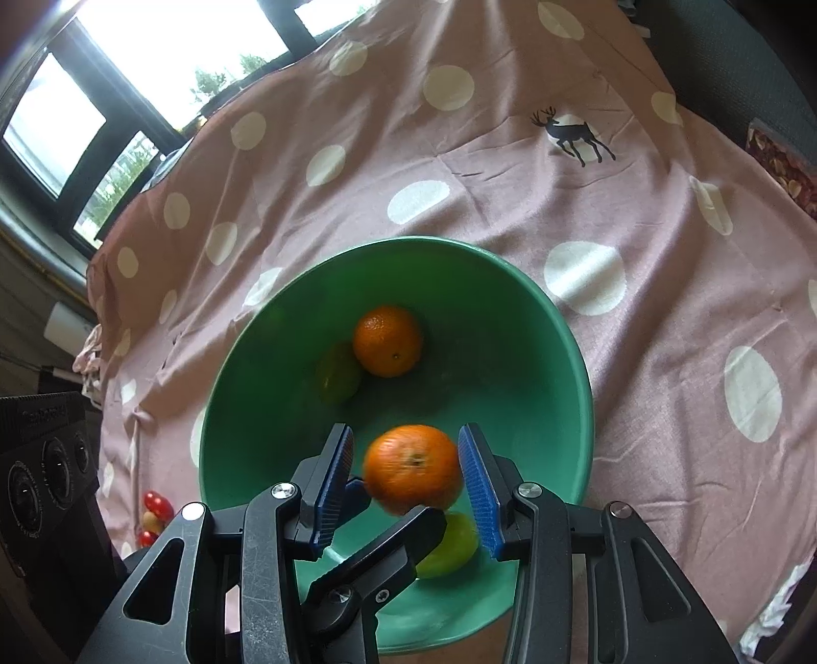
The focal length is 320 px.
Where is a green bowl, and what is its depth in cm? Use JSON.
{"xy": [561, 327], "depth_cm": 10.7}
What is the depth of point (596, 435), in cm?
15.0
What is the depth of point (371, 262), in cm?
17.8
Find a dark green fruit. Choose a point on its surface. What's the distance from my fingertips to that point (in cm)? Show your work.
Where the fingertips would meet: at (410, 437), depth: about 12.9 cm
Dark green fruit: at (337, 380), depth: about 20.7 cm
Forward = object depth - fingertip depth = 20.7 - 12.9 = 7.8 cm
Right of the fingertips: about -4.8 cm
Down from the fingertips: about -1.6 cm
Straight-line distance = sqrt(forward^2 + right^2 + down^2) = sqrt(7.8^2 + (-4.8)^2 + (-1.6)^2) = 9.3 cm
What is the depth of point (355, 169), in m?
0.36
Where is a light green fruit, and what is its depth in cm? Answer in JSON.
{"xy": [449, 551], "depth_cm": 12.7}
